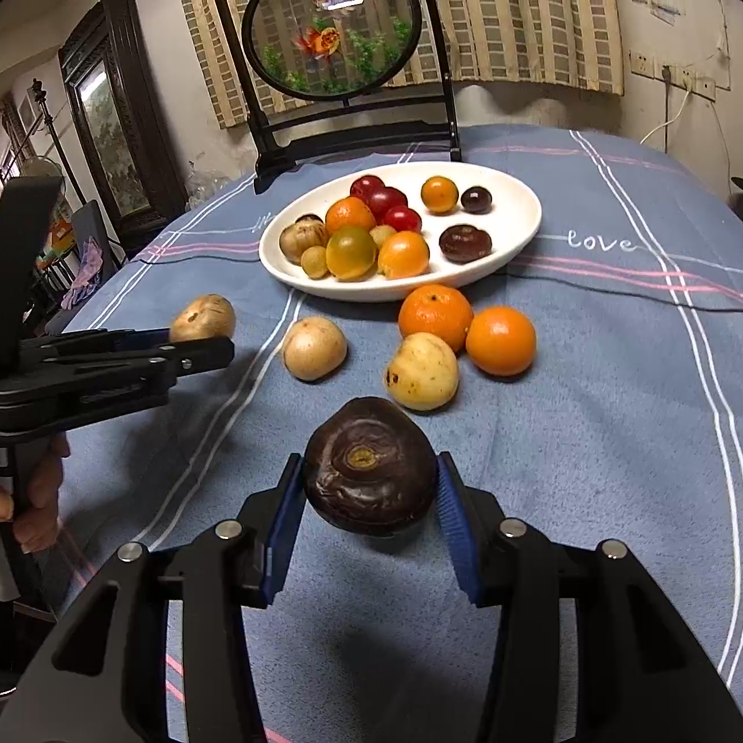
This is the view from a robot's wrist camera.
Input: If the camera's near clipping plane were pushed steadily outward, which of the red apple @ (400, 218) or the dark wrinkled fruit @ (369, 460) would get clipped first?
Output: the dark wrinkled fruit
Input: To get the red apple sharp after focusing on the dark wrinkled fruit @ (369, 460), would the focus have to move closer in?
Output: no
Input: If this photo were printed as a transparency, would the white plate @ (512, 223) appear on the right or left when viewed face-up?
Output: right
